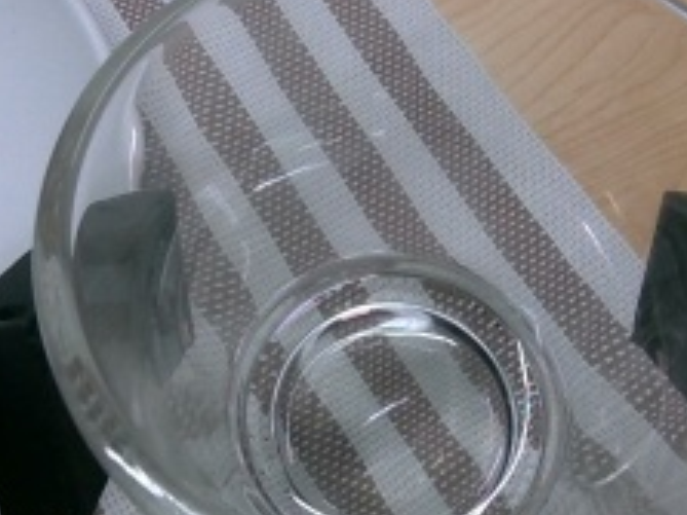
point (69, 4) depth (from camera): 6.1in
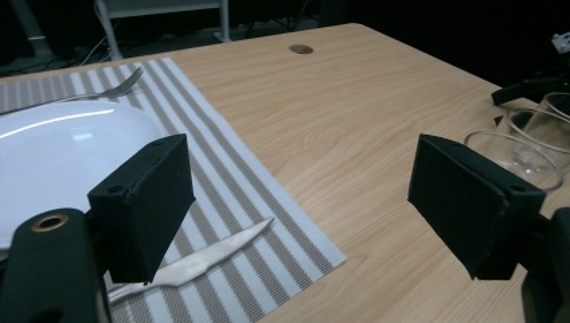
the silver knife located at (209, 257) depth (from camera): 9.4in
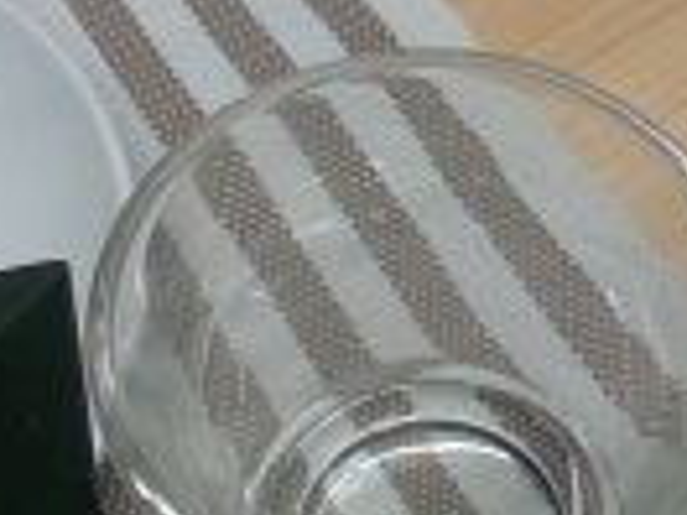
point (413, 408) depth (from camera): 8.1in
